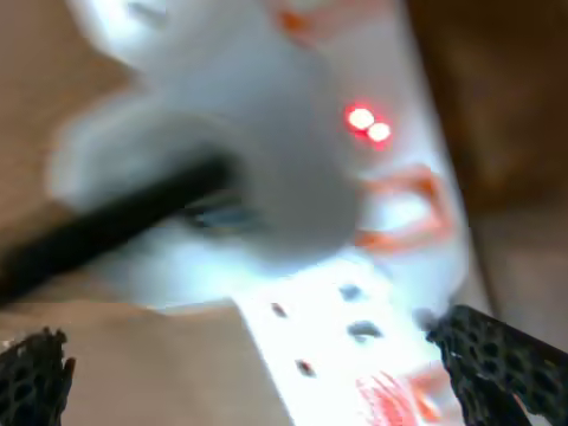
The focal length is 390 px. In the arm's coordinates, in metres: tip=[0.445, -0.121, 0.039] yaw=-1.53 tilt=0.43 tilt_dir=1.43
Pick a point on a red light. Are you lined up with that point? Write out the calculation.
Red light: pixel (368, 123)
Going straight down, the gripper lands at: (273, 297)
Gap right in the image ≈ 0.021 m
Gap up in the image ≈ 0.053 m
Image right, in the arm's axes = (cos(yaw), sin(yaw)) = (cos(-1.53), sin(-1.53)) = (0.041, -0.999)
Image up, in the arm's axes = (-sin(yaw), cos(yaw)) = (0.999, 0.041)
Move = gap right × image right + gap up × image up = 0.021 × (0.041, -0.999) + 0.053 × (0.999, 0.041) = (0.054, -0.019) m
Target = tip + move = (0.445, -0.121) + (0.054, -0.019) = (0.499, -0.140) m
Length of the move = √(0.054² + (-0.019)²) = 0.057 m
Lined up (within 0.02 m)? 0.057 ≥ 0.02, so no
